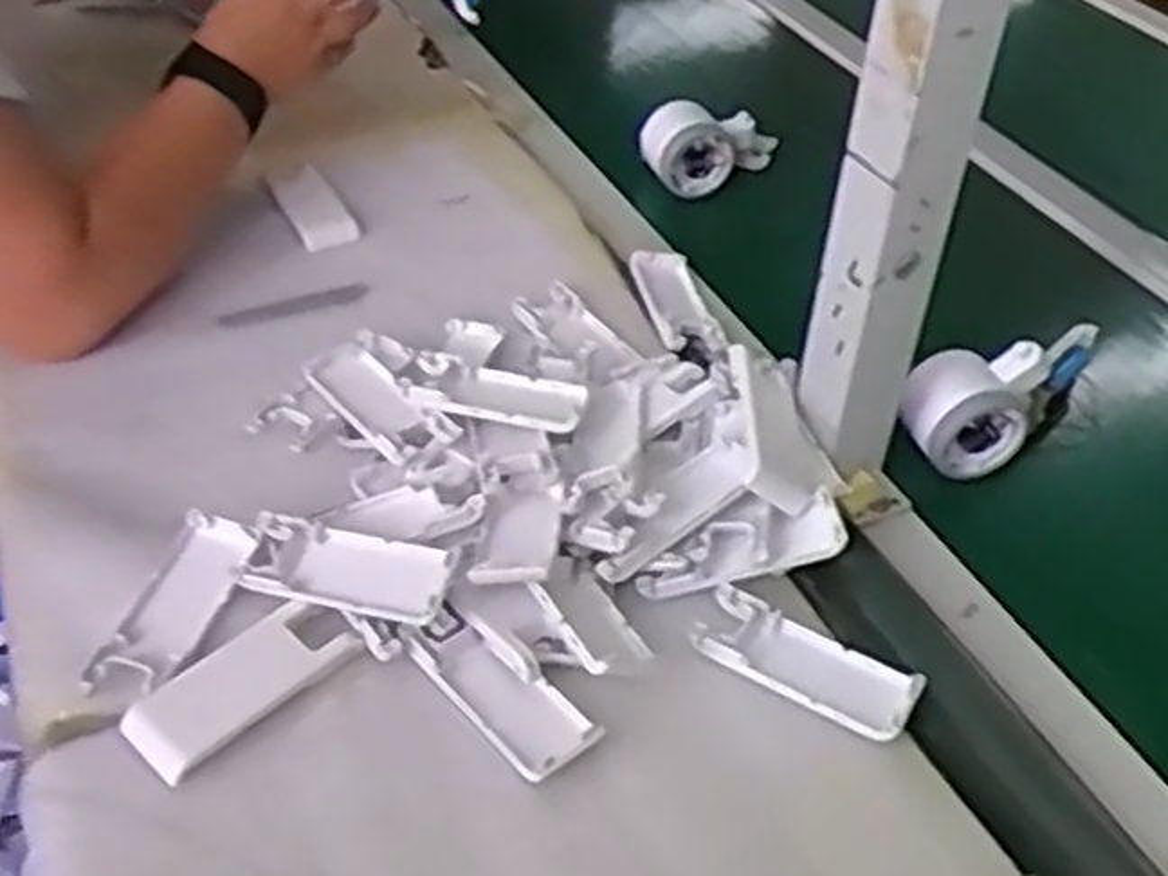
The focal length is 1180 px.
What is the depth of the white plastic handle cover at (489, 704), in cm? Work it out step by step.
Edge pixels: (403, 628), (563, 766)
Real span ≈ 9.5 cm
Apparent span = sqrt((563 - 403)^2 + (766 - 628)^2) = 211 px
Depth = focal length * real span / apparent span = 1180 * 9.5 / 211 = 53.1 cm
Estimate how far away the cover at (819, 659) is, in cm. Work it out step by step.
Edge pixels: (695, 624), (906, 723)
Real span ≈ 11.0 cm
Apparent span = sqrt((906 - 695)^2 + (723 - 624)^2) = 233 px
Depth = focal length * real span / apparent span = 1180 * 11.0 / 233 = 55.7 cm
